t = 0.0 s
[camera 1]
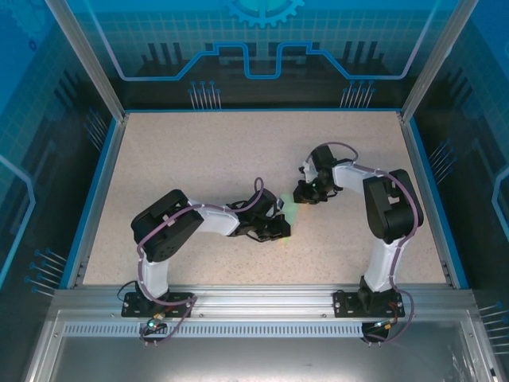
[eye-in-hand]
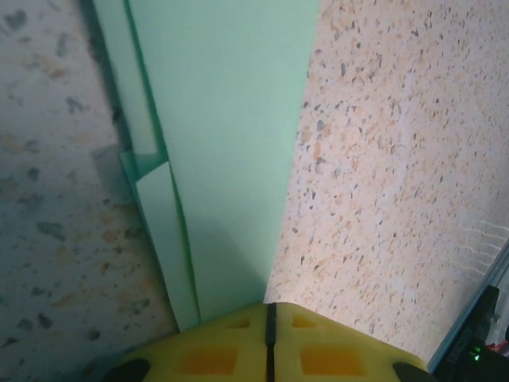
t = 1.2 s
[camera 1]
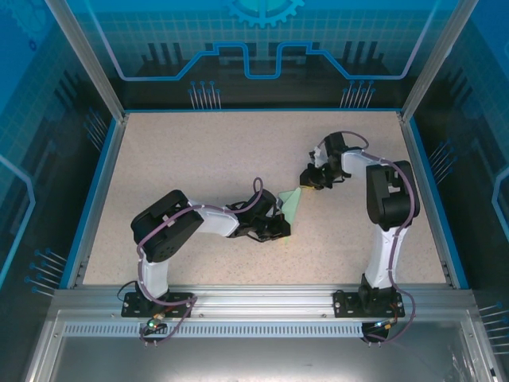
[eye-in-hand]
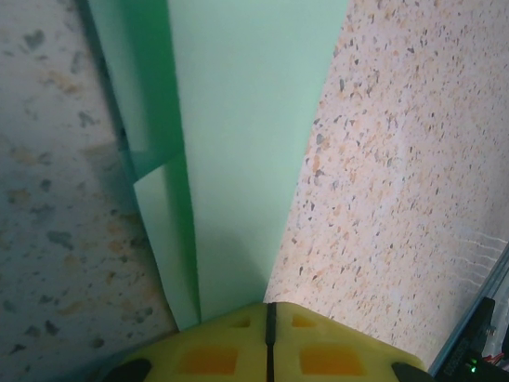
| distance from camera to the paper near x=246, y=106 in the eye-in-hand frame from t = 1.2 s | 6.9 centimetres |
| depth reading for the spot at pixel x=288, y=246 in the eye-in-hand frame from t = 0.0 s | 9.6 centimetres |
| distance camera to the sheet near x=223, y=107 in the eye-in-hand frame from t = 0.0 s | 6.6 centimetres |
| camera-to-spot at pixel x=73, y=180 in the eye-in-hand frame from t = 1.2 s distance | 5.4 centimetres |
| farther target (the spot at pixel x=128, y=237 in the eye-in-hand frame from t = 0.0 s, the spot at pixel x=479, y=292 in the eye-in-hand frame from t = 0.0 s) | The spot at pixel x=479, y=292 in the eye-in-hand frame from t = 0.0 s |
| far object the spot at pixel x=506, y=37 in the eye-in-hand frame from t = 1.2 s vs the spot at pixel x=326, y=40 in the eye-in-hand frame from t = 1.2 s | The spot at pixel x=506, y=37 in the eye-in-hand frame from t = 1.2 s |
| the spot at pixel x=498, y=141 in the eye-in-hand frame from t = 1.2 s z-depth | 24.3 centimetres |
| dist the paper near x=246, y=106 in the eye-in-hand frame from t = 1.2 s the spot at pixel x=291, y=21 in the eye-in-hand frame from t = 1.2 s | 1.9 centimetres |
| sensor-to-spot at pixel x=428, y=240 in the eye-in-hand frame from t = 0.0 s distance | 18.0 centimetres |
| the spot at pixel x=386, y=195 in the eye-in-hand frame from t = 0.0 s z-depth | 13.1 centimetres |
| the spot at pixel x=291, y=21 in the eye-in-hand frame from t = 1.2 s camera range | 7.0 centimetres |
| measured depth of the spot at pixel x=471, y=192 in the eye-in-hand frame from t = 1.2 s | 22.5 centimetres |
